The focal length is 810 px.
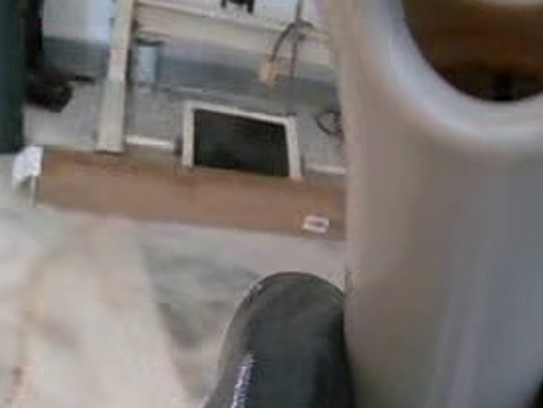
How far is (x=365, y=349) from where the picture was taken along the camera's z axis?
0.077 m

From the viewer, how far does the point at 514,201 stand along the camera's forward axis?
0.060m

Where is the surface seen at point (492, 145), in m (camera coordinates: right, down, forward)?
(0.016, -0.004, 0.058)

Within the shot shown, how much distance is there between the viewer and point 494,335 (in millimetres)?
68

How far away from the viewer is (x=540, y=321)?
6.9 cm

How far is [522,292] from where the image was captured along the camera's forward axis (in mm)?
65

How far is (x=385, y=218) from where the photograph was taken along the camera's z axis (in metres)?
0.067

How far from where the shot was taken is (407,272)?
6.8 cm

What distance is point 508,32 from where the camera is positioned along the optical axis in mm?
65

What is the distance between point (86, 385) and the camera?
114.5 cm

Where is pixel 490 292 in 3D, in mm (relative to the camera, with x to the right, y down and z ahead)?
(18, 7, 65)

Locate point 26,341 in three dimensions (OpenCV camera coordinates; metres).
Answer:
(-0.346, 0.199, 1.196)
